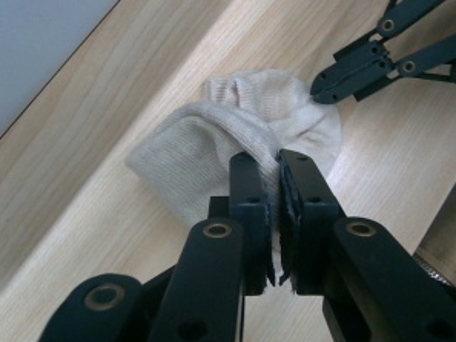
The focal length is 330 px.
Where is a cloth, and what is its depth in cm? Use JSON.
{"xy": [214, 134], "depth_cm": 12.3}
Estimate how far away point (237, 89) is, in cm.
17.4
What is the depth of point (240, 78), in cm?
17.5
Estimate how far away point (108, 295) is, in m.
0.061
